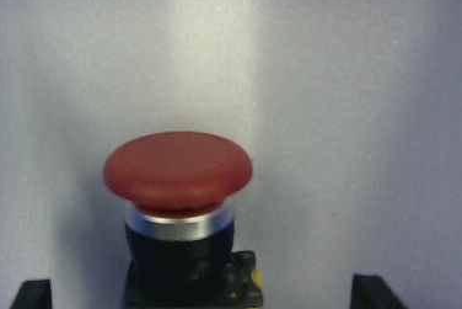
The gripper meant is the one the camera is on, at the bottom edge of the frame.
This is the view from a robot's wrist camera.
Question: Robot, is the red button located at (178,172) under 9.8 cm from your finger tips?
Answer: yes

